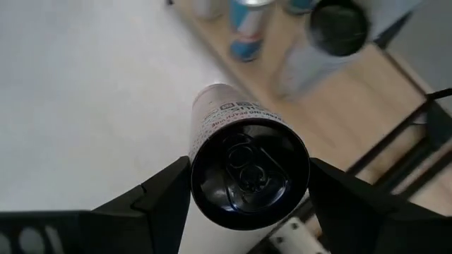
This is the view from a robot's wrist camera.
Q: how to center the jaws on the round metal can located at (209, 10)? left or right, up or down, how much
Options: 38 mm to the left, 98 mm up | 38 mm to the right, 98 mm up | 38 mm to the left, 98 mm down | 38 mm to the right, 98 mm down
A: 38 mm to the left, 98 mm up
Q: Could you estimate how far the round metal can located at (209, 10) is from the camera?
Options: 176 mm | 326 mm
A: 326 mm
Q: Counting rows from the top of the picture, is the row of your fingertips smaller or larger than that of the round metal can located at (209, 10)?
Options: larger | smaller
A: larger
